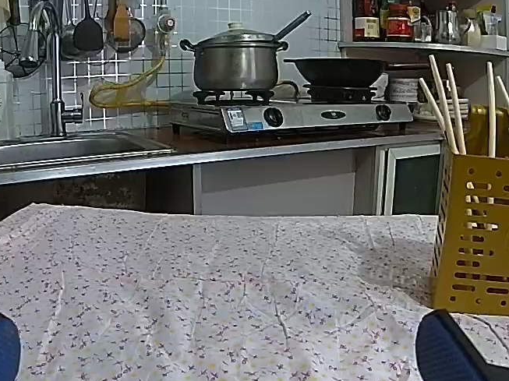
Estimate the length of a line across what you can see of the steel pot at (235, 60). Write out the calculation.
Physical size ≈ 18.0 cm
Opposite edges: (244, 27), (253, 90)
Size in pixels = √((253 - 244)² + (90 - 27)²) = 64 px
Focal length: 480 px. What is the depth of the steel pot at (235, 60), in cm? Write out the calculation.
Depth = focal length × physical size / size in pixels = 480 × 18.0 / 64 = 135.0 cm
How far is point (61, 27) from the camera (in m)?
1.32
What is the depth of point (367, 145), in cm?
131.2
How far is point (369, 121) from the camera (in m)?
1.40
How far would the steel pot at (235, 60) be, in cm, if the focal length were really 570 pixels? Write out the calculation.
Depth = focal length × physical size / size in pixels = 570 × 18.0 / 64 = 160.3 cm
